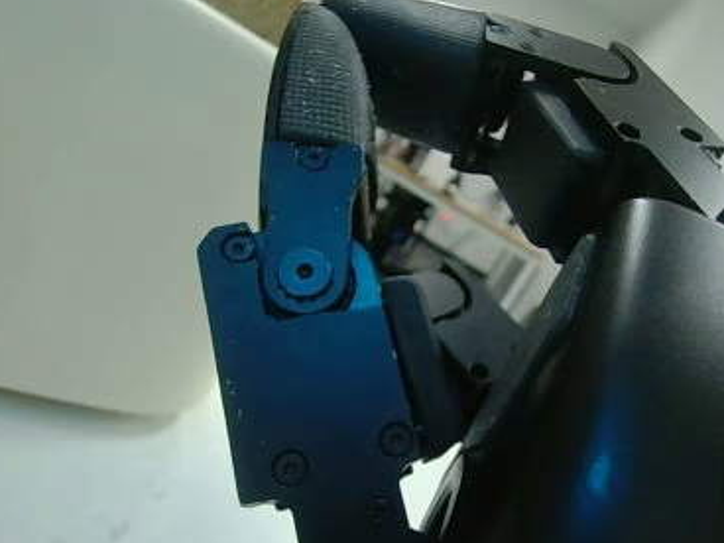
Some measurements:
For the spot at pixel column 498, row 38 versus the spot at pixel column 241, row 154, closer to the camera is the spot at pixel column 498, row 38.
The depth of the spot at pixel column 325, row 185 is 82mm.
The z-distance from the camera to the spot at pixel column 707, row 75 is 2984mm.
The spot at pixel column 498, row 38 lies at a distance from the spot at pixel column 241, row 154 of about 147mm.
